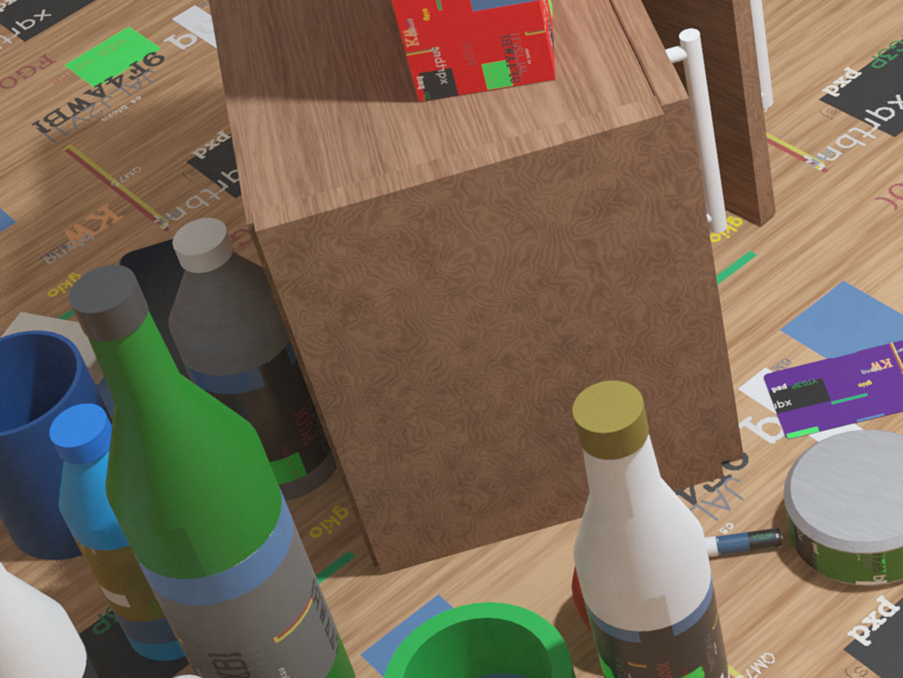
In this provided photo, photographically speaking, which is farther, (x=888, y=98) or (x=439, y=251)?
(x=888, y=98)

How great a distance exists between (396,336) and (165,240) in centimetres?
41.7

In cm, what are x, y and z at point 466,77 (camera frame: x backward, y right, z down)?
(-92.4, 0.7, -12.7)

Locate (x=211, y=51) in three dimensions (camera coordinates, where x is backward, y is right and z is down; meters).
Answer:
(-1.481, -0.188, -0.224)

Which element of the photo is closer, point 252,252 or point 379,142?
point 379,142

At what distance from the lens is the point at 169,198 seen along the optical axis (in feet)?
4.45

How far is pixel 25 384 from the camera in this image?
44.63 inches

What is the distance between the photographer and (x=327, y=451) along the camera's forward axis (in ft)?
3.66

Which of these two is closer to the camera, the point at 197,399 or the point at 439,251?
the point at 197,399

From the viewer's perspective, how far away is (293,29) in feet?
3.30

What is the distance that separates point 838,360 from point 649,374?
16.3 centimetres

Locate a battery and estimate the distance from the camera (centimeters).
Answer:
[743,542], 101.3 centimeters

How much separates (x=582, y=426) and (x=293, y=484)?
35.4 cm

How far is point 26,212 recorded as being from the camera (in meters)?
1.38

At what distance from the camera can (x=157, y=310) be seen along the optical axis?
125.6 centimetres

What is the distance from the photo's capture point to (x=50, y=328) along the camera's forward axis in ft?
4.10

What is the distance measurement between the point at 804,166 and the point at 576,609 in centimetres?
39.6

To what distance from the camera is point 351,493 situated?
102.5 cm
